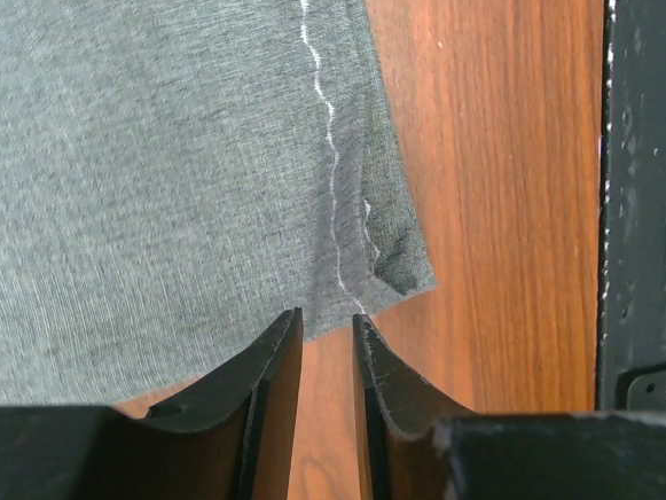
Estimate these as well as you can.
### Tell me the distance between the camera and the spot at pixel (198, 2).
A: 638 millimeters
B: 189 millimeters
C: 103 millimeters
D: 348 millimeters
B

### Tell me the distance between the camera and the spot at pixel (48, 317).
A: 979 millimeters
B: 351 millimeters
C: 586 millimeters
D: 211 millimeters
D

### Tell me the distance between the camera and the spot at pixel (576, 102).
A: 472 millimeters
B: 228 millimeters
B

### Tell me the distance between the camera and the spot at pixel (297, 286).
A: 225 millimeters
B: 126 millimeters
A

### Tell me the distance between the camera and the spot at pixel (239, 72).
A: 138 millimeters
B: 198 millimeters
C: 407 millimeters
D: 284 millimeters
B

